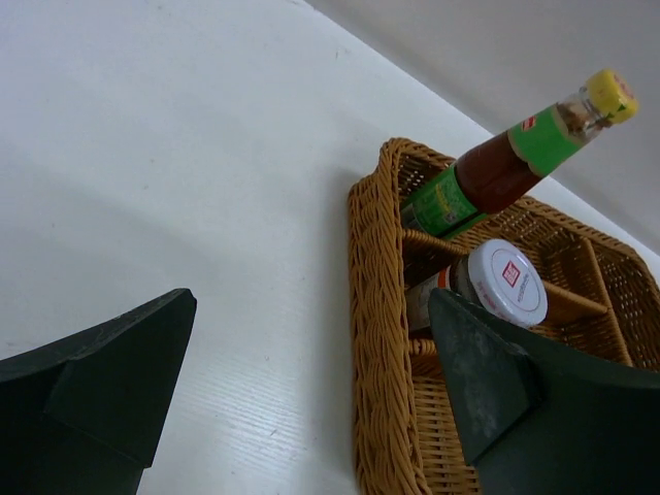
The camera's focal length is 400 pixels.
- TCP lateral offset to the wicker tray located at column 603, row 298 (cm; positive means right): +28.5
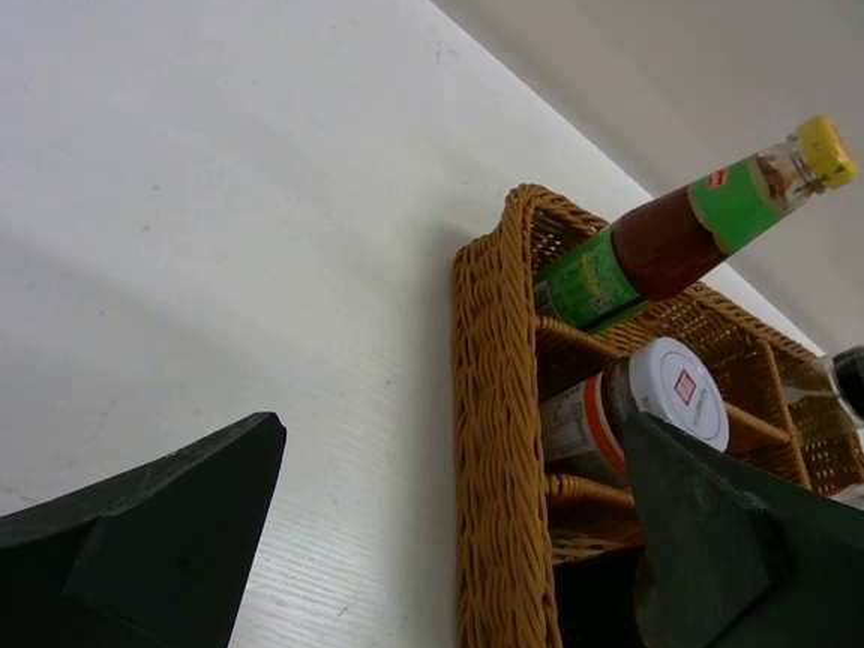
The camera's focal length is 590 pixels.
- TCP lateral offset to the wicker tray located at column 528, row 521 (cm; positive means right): +2.9
